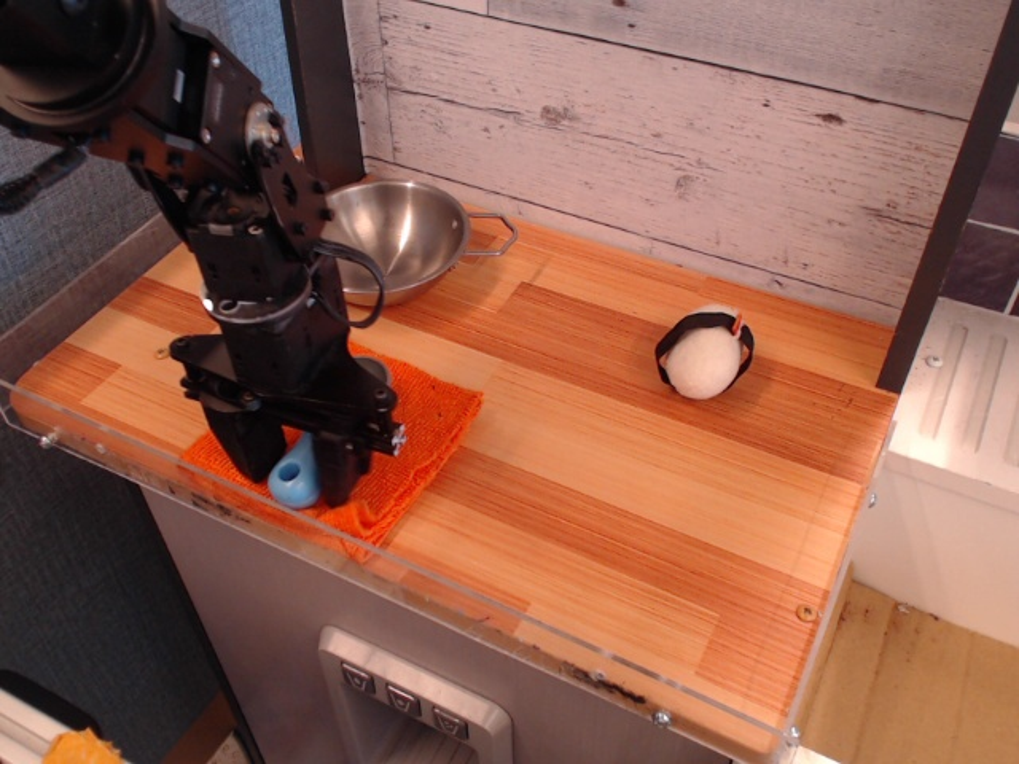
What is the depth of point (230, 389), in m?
0.400
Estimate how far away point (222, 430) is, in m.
0.405
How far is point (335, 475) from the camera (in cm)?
39.6
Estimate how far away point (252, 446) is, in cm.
41.8
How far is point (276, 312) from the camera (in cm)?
34.4
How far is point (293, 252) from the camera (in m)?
0.338
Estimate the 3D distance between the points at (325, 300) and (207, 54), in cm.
12.1
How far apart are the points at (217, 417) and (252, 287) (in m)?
0.081
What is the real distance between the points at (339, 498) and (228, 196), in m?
0.138
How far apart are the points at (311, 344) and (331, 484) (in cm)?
6.3
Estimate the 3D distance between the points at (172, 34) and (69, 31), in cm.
5.2
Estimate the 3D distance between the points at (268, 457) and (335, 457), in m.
0.060
